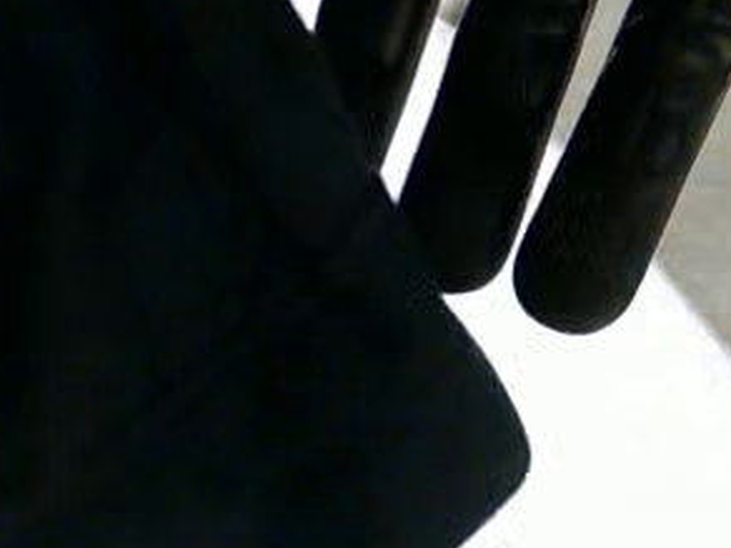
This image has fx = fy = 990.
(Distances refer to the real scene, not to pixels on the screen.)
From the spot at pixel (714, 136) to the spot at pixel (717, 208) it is 5 cm.
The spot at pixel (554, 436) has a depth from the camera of 34 cm.
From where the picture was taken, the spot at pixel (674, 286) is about 64 cm away.
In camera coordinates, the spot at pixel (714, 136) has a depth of 65 cm.
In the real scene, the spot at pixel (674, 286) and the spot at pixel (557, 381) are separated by 28 cm, point to point.
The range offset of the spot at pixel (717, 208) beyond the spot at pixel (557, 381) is 25 cm.
